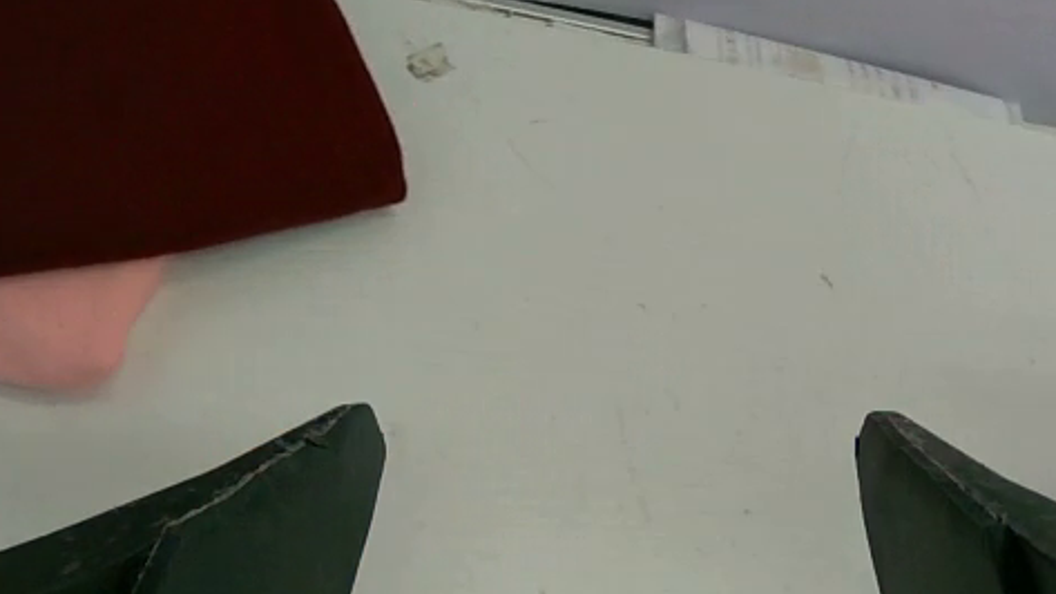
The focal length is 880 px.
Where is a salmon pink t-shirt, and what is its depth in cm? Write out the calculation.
Location: (50, 322)
Edge pixels: (50, 274), (65, 394)
Size in the image = √((65 - 50)² + (394 - 274)²) = 121 px
True size ≈ 4.8 cm
Distance = focal length × true size / size in the image = 880 × 4.8 / 121 = 34.9 cm
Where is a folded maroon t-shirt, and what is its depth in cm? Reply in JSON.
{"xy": [139, 65], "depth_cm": 38.9}
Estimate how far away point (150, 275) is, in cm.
37.1
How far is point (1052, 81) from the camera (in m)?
0.709
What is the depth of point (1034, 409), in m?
0.543
